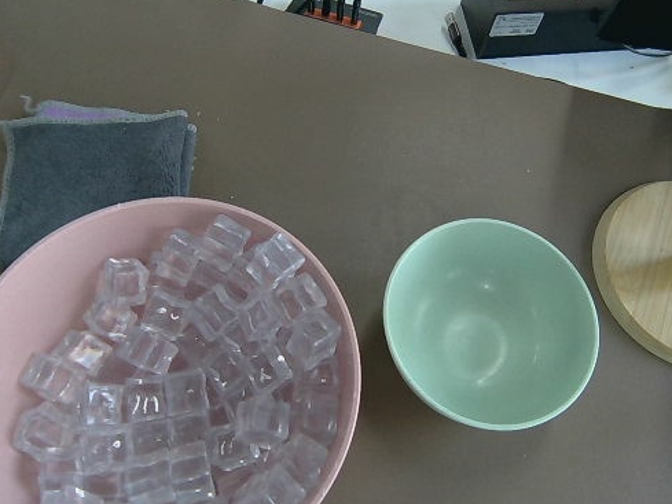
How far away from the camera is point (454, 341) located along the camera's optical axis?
0.425 meters

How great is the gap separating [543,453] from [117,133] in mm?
373

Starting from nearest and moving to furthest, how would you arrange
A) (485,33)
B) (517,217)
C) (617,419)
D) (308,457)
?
(308,457)
(617,419)
(517,217)
(485,33)

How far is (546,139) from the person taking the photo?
0.509 meters

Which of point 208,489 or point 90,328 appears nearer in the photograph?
point 208,489

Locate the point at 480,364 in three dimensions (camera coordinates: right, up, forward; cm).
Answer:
(9.6, -7.5, 42.0)

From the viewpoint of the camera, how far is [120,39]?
1.704ft

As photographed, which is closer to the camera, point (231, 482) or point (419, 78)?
point (231, 482)

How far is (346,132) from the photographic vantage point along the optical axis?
1.637ft

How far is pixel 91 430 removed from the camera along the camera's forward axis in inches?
14.03

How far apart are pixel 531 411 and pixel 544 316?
7.0 centimetres

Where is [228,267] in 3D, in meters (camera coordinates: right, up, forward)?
(-0.061, -0.009, 0.364)

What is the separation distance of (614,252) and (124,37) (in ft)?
1.373

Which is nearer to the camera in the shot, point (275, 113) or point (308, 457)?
point (308, 457)

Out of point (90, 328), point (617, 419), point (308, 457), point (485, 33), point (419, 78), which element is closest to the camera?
point (308, 457)

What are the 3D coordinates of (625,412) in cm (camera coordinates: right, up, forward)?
(19.7, -11.0, 42.4)

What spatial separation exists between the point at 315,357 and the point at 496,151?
0.822 feet

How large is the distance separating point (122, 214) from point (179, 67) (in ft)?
0.654

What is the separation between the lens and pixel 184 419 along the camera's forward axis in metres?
0.364

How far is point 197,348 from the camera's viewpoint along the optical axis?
379mm

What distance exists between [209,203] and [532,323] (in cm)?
22.4

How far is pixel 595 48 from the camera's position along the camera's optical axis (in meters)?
0.679

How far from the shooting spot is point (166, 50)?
51.8 cm
